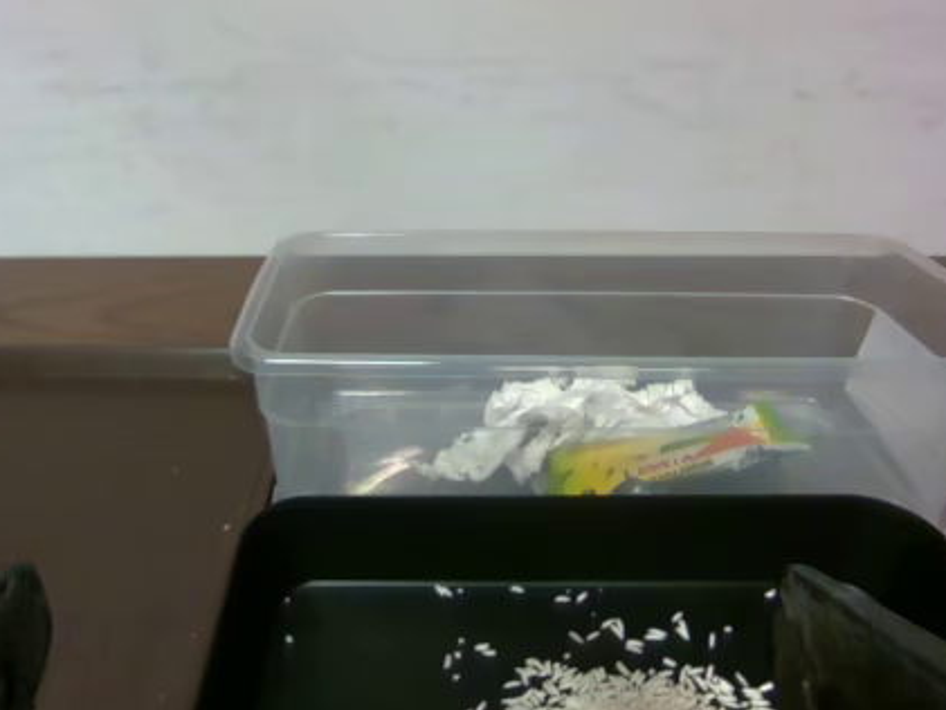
(1) How big is the sideways gap from the hand to the black tray located at <347, 697>, and which way?
Solution: Left 1.9 centimeters.
(2) find the forward offset of the black tray located at <347, 697> from the fingertips along the gripper's axis
a: 7.0 centimeters
b: 19.8 centimeters
c: 33.2 centimeters
d: 11.8 centimeters
Solution: d
